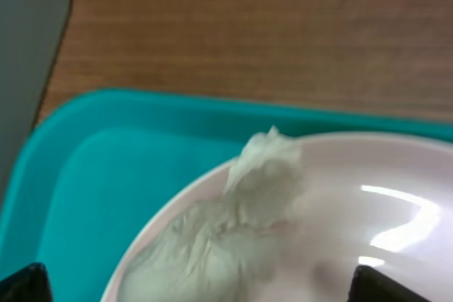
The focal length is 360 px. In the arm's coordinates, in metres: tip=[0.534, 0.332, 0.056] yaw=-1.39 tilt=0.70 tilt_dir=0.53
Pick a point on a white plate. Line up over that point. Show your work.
White plate: at (422, 209)
Going straight down, the gripper lands at: (235, 267)
Gap right in the picture: about 0.065 m
Gap up in the picture: about 0.022 m
Picture right, in the arm's axes = (cos(yaw), sin(yaw)) = (cos(-1.39), sin(-1.39)) = (0.180, -0.984)
Picture up, in the arm's axes = (-sin(yaw), cos(yaw)) = (0.984, 0.180)
Move = gap right * picture right + gap up * picture up = 0.065 * (0.180, -0.984) + 0.022 * (0.984, 0.180) = (0.033, -0.060) m
New position = tip + move = (0.534, 0.332) + (0.033, -0.060) = (0.567, 0.272) m
Distance to move = sqrt(0.033^2 + (-0.060)^2) = 0.068 m
Lined up before moving (within 0.02 m)? 0.068 >= 0.02, so no
